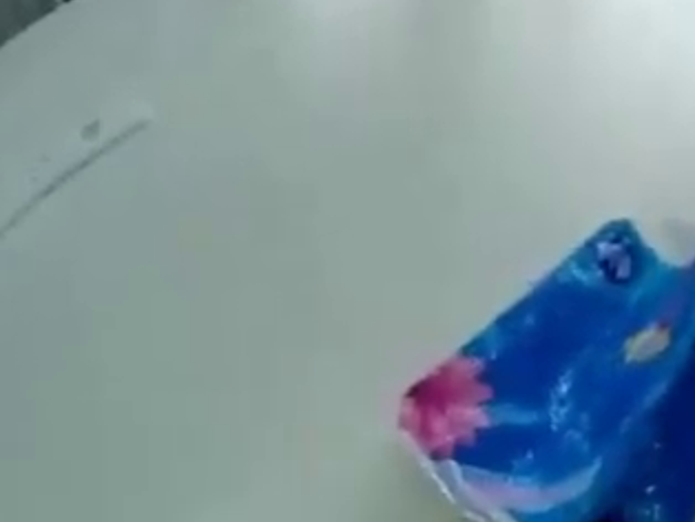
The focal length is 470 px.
(1) Is pixel 598,49 or is the blue tissue pack at 605,397 the farther one from the camera?
Solution: pixel 598,49
(2) Give an estimate of the distance between pixel 364,149 and the blue tissue pack at 605,397. (in millimeters) Just the number.
Solution: 164
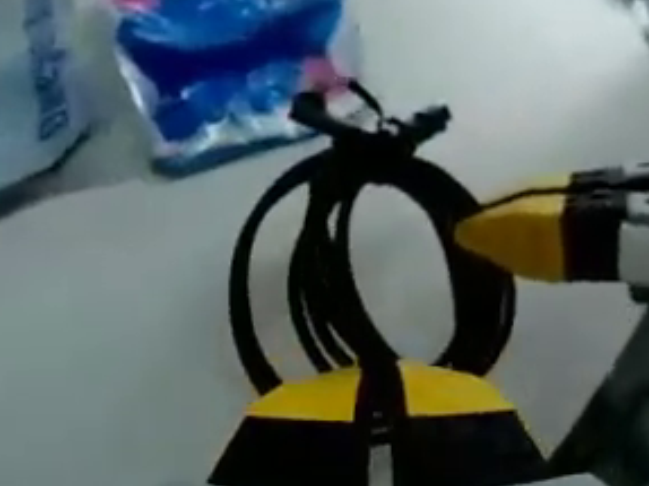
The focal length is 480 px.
(3) Is pixel 10,313 or is pixel 430,236 the farther one from the camera?
Solution: pixel 430,236
(4) Give an estimate of the distance between pixel 446,154 and pixel 161,274. (in millimeters) Just the number.
Solution: 192
